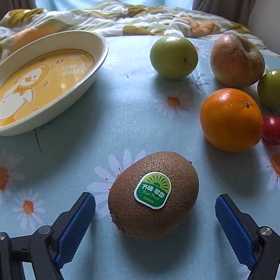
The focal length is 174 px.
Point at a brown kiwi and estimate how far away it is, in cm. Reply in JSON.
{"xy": [154, 194], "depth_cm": 9.2}
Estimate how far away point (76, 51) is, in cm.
21.2
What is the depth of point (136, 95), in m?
0.18
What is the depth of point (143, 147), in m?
0.15
